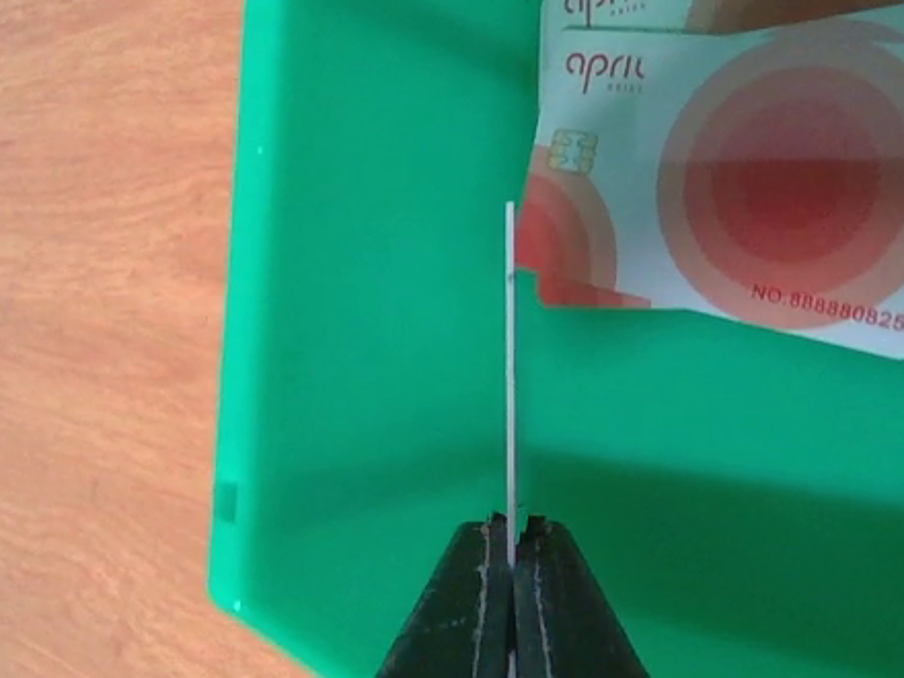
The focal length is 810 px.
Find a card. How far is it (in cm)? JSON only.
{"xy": [755, 179], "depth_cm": 15.3}
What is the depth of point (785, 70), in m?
0.151
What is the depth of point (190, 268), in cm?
27.2
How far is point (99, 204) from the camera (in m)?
0.307
